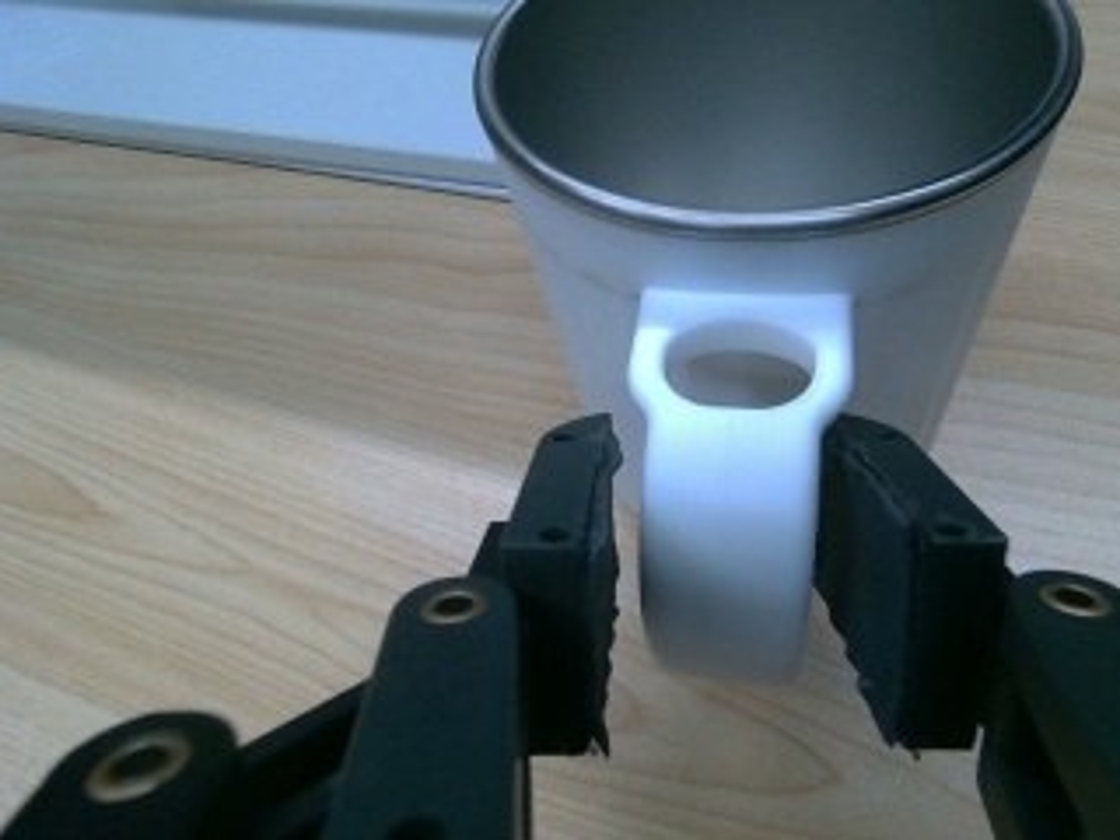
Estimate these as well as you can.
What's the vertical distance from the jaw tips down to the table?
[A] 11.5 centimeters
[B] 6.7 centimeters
[B]
